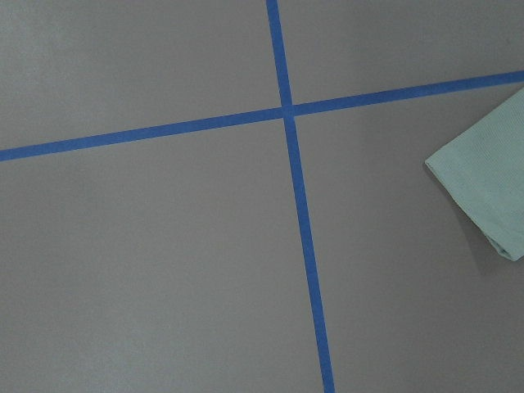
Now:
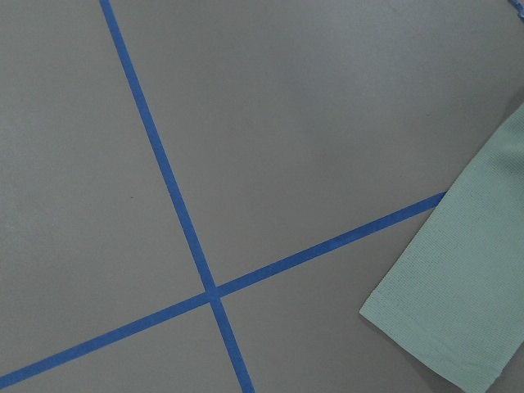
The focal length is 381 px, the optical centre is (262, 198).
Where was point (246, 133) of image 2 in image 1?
out of view
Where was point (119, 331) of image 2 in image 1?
[192, 123]
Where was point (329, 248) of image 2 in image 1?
[413, 94]
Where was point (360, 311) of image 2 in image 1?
[426, 160]
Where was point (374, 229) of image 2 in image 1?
[464, 86]
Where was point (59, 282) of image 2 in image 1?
[141, 63]
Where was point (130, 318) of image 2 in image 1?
[204, 114]
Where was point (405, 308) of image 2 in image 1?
[470, 168]
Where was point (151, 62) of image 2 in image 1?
out of view
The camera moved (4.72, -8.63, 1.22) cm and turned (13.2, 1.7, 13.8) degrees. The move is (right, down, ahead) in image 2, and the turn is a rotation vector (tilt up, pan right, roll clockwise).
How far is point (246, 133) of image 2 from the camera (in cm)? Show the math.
In image 1: out of view, so can't triangulate
Estimated depth ≈ 37.0 cm
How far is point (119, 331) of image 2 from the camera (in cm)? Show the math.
In image 1: (192, 123)
Lens distortion: small
Without the rotation = (192, 123) rotated by (-13.2, -1.7, -13.8) degrees = (176, 231)
Disparity in y = 231 - 331 = -100 px
Pixels from centre = 231 - 198 = 33 px
Depth = (focal length * move down - pixels from centre * move ahead) / disparity = (381 * (-8.63) - 33 * 1.22) / (-100) = (-3288.03 - 40.26) / (-100) = -3328.29 / (-100) = 33.3 cm
